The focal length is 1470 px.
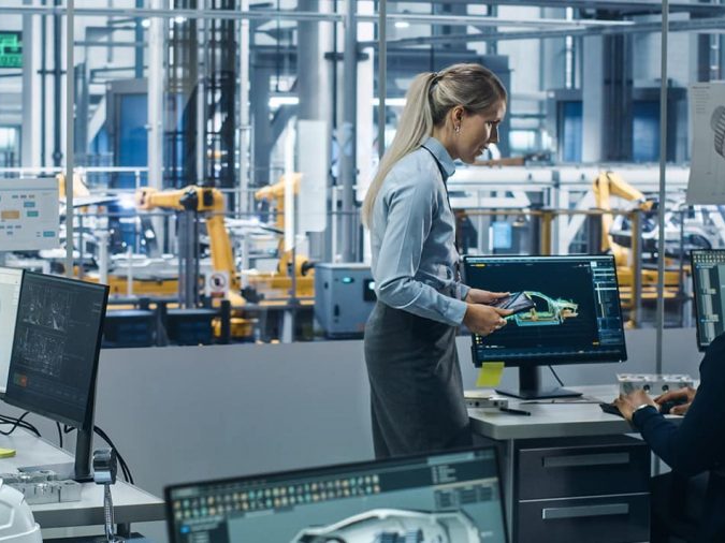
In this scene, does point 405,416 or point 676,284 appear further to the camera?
point 676,284

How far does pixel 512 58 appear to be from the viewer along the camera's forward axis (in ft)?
52.1

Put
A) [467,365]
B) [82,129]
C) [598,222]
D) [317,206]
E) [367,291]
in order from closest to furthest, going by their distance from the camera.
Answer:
[467,365], [367,291], [317,206], [598,222], [82,129]

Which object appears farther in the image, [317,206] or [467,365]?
[317,206]

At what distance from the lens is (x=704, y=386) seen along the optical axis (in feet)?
10.1

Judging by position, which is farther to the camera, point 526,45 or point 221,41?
point 526,45

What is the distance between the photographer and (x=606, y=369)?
5.51 metres

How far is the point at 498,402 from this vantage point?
4.01 m

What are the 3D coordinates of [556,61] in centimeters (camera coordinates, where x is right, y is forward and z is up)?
(207, 1586, 224)

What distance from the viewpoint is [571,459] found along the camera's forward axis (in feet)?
13.0

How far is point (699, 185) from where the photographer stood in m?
5.01

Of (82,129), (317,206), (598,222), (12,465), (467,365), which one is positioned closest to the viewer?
(12,465)

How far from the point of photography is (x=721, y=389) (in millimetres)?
3030

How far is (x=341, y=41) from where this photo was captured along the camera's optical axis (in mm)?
8169

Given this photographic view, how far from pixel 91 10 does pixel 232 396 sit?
5.01ft

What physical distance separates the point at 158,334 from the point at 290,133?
10.5 feet

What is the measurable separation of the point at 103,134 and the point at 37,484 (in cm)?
1321

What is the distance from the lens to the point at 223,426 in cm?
504

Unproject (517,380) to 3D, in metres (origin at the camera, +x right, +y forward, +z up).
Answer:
(0.54, 5.15, -0.38)

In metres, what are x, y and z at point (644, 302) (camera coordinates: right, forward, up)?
(1.84, 9.71, -0.20)

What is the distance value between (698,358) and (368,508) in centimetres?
416

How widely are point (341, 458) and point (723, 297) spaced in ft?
4.78

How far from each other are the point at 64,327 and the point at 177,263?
253 inches
